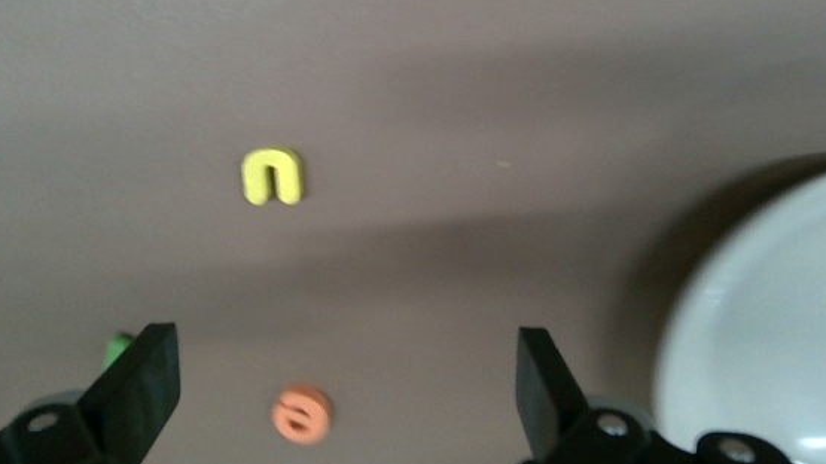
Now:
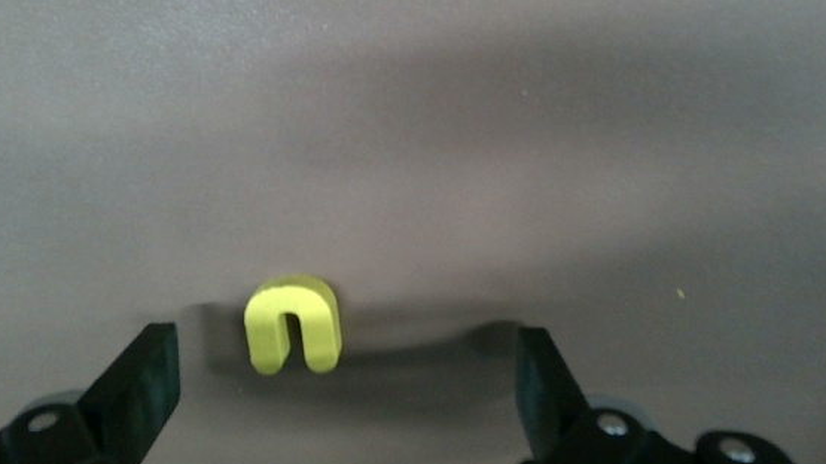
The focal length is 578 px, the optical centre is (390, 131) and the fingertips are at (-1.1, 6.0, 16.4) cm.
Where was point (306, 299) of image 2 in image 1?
[281, 158]
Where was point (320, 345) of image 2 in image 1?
[289, 187]
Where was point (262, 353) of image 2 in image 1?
[252, 190]
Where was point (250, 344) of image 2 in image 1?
[244, 183]
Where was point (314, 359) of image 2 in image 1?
[285, 195]
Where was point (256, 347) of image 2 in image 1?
[248, 186]
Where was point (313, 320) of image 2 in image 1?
[285, 171]
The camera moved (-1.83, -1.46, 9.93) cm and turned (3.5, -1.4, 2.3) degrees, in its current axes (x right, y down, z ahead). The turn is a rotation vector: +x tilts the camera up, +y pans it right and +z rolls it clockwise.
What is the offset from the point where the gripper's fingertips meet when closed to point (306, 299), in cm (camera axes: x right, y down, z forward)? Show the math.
Same point in image 1: (281, 158)
Lens distortion: small
Corrected for the turn = (281, 158) rotated by (-3.5, 1.4, -2.3) degrees = (297, 197)
Shift in y = 197 - 299 = -102 px
Pixels from centre = 197 - 131 = 66 px
Depth = (focal length * move down - pixels from centre * move ahead) / shift = (578 * (-1.46) - 66 * 9.93) / (-102) = (-843.88 - 655.38) / (-102) = -1499.26 / (-102) = 14.7 cm
Right of the camera = (x - centre x) * depth / focal length = (306 - 390) * 14.7 / 578 = -2.1 cm
Down from the camera = (y - centre y) * depth / focal length = (299 - 131) * 14.7 / 578 = 4.3 cm
Offset = (right, down, depth) - fingertips = (-2.1, 4.3, 14.7) - (-1.1, 6.0, 16.4) = (-1.0, -1.7, -1.7) cm
Is that point where the fingertips would close? no
